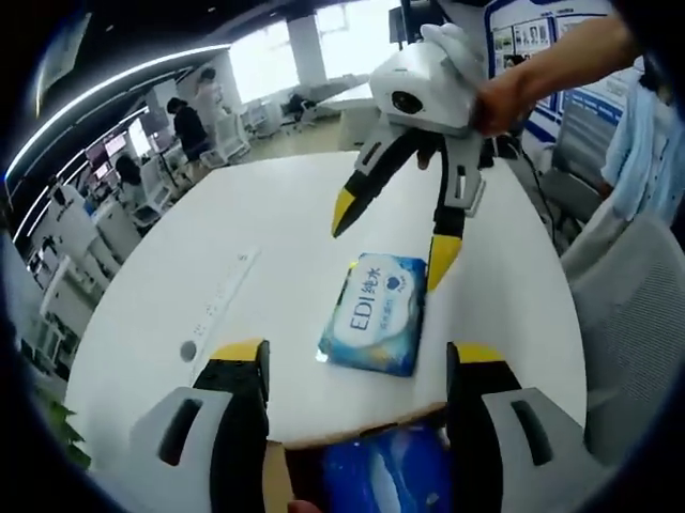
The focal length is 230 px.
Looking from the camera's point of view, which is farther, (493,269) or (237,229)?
(237,229)

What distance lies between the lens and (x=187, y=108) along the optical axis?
1.824 m

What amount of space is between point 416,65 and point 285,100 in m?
4.908

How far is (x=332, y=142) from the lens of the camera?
116.65 inches

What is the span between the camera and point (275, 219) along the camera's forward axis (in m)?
0.483

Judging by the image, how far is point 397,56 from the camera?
11.4 cm

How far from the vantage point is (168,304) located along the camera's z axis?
0.346 metres

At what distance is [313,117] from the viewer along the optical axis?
378.5cm

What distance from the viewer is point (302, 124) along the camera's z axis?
3.804 meters

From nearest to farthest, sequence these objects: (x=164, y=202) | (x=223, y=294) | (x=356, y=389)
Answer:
(x=356, y=389), (x=223, y=294), (x=164, y=202)

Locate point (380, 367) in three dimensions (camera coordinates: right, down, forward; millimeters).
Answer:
(29, 123, 208)

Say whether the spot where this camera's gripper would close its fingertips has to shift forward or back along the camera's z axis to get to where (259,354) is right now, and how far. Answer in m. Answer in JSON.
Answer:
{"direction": "back", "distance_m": 0.033}

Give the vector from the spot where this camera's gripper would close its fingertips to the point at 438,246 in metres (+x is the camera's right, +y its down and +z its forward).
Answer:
(0.066, -0.051, 0.035)

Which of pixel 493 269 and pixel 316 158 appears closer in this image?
pixel 493 269

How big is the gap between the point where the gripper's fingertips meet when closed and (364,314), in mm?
102

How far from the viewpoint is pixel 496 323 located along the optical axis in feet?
0.808

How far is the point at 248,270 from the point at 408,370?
31.4 centimetres

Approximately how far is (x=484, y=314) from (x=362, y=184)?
23.3 cm

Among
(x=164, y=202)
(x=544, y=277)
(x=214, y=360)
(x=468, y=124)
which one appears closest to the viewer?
(x=214, y=360)

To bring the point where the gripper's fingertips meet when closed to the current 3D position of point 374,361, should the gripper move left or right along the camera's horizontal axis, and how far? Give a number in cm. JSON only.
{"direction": "right", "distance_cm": 2.5}

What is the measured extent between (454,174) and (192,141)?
3049 mm

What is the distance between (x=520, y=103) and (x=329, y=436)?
40.2 centimetres

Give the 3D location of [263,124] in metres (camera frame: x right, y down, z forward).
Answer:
(-1.729, -2.406, 3.741)

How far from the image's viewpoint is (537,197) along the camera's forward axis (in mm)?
1354

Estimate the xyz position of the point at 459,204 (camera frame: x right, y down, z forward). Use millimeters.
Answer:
(80, -31, 153)

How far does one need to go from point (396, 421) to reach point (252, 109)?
15.538ft

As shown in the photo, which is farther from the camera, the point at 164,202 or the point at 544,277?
the point at 164,202
